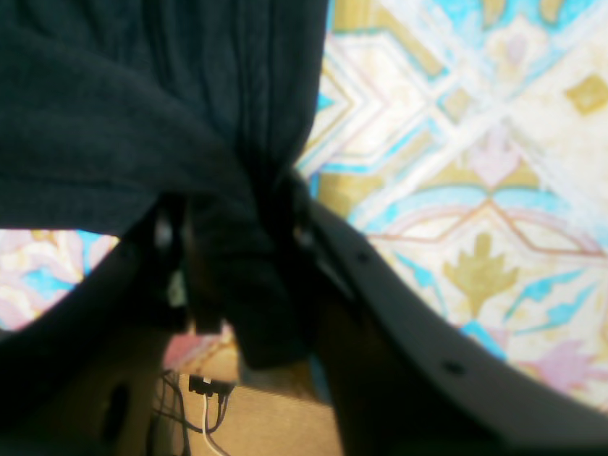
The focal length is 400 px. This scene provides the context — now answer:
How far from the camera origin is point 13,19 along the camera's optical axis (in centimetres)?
11.5

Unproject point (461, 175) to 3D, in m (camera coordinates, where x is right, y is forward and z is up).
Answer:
(0.040, 0.110, 0.014)

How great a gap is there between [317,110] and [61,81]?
3.24 inches

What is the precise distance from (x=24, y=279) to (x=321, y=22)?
0.139 m

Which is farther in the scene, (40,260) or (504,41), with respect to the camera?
(40,260)

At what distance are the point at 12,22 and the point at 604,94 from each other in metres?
0.168

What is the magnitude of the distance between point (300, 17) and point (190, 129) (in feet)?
0.140

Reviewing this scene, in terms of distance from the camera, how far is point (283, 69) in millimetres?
106

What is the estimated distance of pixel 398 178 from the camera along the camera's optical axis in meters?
0.113

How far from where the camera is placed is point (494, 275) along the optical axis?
11.4 cm

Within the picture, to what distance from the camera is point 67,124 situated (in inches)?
4.60

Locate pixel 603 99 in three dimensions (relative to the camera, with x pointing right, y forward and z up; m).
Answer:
(0.068, 0.102, 0.030)

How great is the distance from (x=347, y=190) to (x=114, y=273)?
0.068m

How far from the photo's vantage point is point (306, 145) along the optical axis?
0.111 meters

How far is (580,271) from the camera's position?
0.111 meters

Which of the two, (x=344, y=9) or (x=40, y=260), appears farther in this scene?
(x=40, y=260)

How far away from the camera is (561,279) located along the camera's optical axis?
112 millimetres

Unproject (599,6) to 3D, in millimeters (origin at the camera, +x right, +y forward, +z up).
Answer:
(66, 99, 50)

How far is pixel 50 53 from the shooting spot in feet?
0.378

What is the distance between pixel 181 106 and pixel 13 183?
0.068 meters
